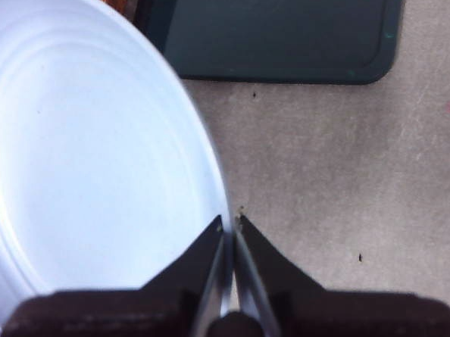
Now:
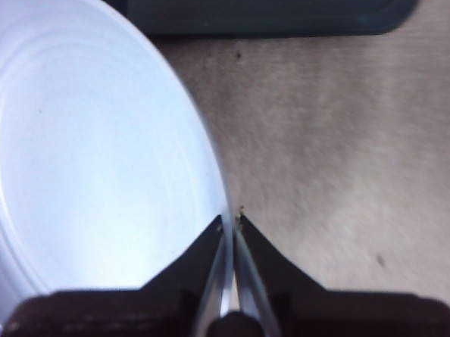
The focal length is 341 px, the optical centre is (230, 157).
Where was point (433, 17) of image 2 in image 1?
[403, 74]
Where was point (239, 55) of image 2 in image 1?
[254, 94]
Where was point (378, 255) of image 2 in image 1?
[360, 255]
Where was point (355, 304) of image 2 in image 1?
on the gripper
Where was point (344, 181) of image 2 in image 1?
[334, 194]
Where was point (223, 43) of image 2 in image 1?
[243, 84]
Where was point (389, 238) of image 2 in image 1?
[368, 241]
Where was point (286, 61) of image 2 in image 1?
[292, 100]
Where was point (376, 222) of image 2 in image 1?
[358, 228]
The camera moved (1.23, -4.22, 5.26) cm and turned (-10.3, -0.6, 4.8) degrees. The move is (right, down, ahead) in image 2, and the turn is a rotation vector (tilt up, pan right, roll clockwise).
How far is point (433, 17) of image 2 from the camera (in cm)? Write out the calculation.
Same point in image 1: (403, 74)
Lens distortion: small
Corrected for the turn = (403, 74) rotated by (10.3, 0.6, -4.8) degrees = (409, -11)
Shift in y = -11 - 17 = -28 px
Pixels from centre = -11 - 157 = -168 px
Depth = (focal length * move down - pixels from centre * move ahead) / shift = (341 * (-4.22) - (-168) * 5.26) / (-28) = (-1439.02 - (-883.68)) / (-28) = -555.34 / (-28) = 19.8 cm
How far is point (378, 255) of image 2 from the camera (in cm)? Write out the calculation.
Same point in image 1: (360, 255)
Lens distortion: small
Corrected for the turn = (360, 255) rotated by (10.3, 0.6, -4.8) degrees = (365, 181)
Shift in y = 181 - 255 = -74 px
Pixels from centre = 181 - 157 = 24 px
Depth = (focal length * move down - pixels from centre * move ahead) / shift = (341 * (-4.22) - 24 * 5.26) / (-74) = (-1439.02 - 126.24) / (-74) = -1565.26 / (-74) = 21.2 cm
